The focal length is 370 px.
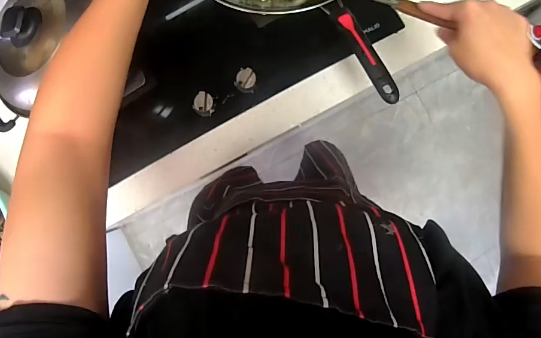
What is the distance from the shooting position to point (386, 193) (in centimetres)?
146.9

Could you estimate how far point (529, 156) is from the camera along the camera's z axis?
0.912 ft

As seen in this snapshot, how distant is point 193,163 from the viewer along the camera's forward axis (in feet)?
2.326

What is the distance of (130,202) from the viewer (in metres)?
0.719

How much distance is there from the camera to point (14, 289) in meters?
0.184

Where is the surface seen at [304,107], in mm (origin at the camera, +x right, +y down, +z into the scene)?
(64, -114, 680)

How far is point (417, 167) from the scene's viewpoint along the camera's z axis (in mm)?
1422

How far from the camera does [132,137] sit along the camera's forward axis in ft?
3.225

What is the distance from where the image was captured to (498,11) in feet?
0.926

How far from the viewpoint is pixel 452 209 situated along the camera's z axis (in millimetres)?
1425
